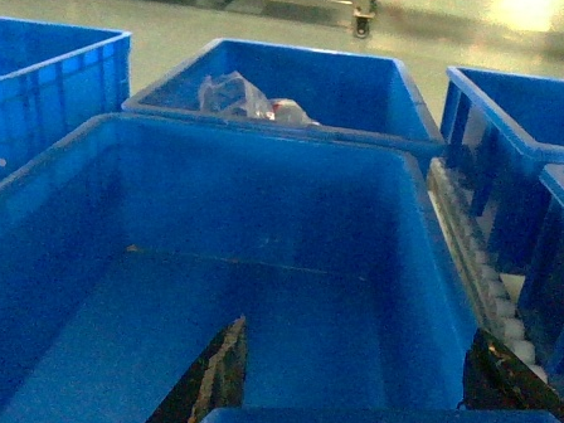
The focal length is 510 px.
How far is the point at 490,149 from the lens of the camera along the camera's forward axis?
26.68 inches

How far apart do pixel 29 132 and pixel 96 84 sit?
0.211 m

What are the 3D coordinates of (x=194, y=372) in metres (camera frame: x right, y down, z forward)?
(-0.013, 0.025, 0.077)

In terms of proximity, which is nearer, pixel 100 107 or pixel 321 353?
pixel 321 353

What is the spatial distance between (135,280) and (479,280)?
416 mm

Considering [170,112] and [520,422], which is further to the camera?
[170,112]

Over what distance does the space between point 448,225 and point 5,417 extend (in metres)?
0.619

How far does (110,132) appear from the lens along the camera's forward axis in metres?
0.526

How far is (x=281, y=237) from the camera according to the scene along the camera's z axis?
22.38 inches

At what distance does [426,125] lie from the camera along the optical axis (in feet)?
1.963

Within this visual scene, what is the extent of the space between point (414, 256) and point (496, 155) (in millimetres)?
332

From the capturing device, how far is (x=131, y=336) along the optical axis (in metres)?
0.476

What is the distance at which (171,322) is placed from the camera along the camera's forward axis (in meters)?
0.496

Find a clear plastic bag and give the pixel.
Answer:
(239, 97)

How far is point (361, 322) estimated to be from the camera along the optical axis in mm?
509

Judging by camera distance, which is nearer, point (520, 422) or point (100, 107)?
point (520, 422)

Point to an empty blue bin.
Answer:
(277, 179)

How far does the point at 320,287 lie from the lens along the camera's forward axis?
1.813ft

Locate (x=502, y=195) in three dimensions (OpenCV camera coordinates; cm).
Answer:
(27.6, -2.0, 61.6)
